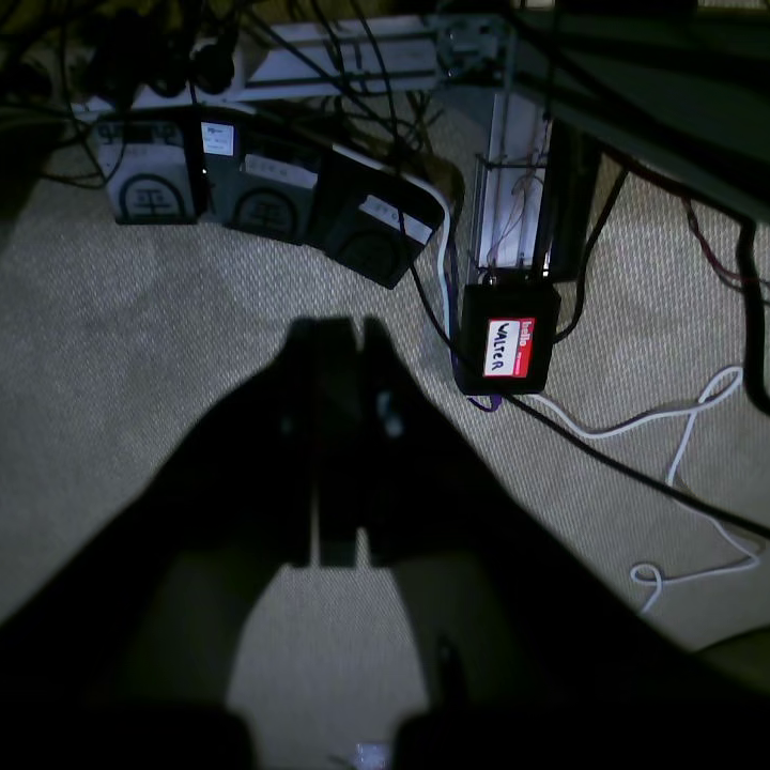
- pixel of the black labelled box: x=507, y=348
